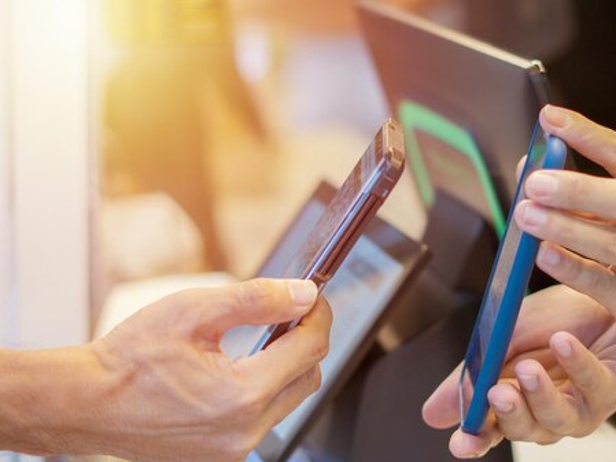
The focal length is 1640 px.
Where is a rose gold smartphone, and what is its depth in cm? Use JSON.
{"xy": [335, 229], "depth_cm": 76.7}
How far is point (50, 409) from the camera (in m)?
0.809
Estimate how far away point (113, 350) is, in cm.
81.8
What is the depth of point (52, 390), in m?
0.811
